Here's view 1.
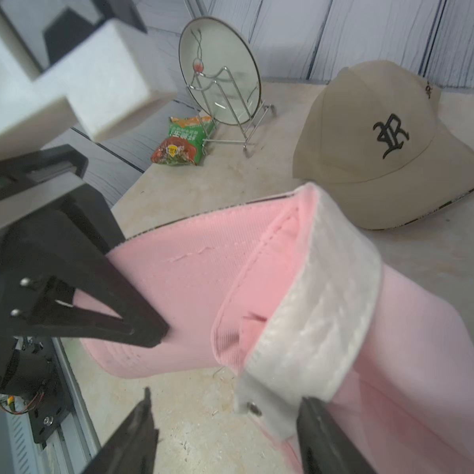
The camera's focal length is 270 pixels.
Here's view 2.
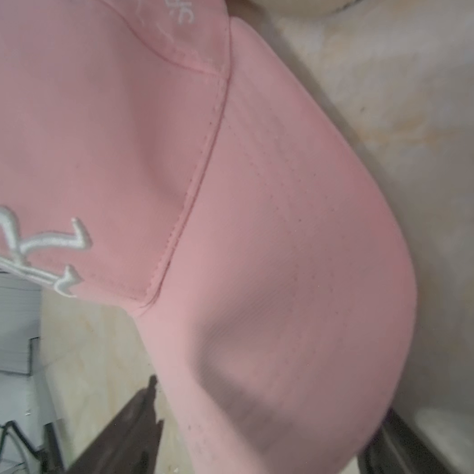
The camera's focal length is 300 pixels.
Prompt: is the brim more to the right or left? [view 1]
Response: Right.

